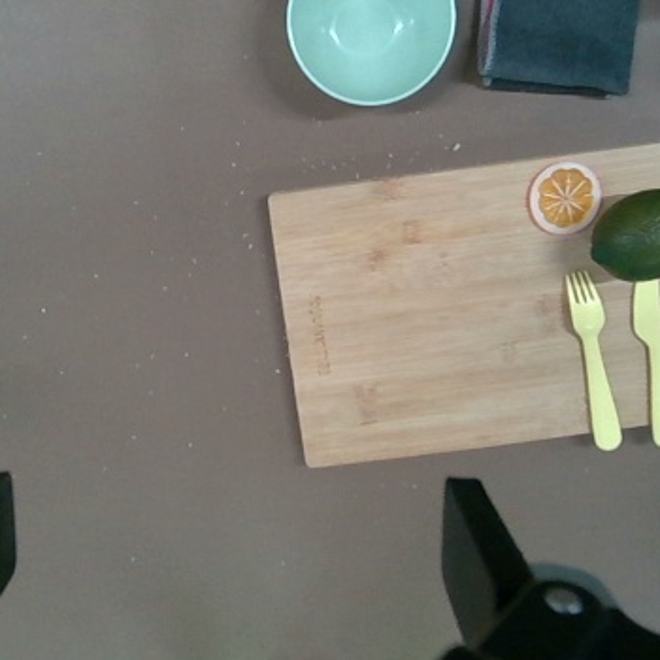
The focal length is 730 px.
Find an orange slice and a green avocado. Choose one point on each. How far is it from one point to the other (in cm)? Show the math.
Orange slice: pixel (566, 193), depth ≈ 57.2 cm
Green avocado: pixel (649, 234), depth ≈ 52.2 cm
Difference across the image ≈ 5.2 cm
Depth difference = 57.2 − 52.2 = 5.0 cm
Total distance = √(difference across the image² + depth difference²) = √(5.2² + 5.0²) = 7.2 cm
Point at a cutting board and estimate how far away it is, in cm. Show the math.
Location: (432, 340)
Edge pixels: (473, 168), (509, 441)
Span in the image = √((509 − 473)² + (441 − 168)²) = 275 px
Real span ≈ 23.4 cm
Distance = focal length × real span ÷ span in the image = 730 × 23.4 ÷ 275 = 62.1 cm
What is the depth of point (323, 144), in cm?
58.5
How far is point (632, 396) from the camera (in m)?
0.604
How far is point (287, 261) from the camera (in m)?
0.589
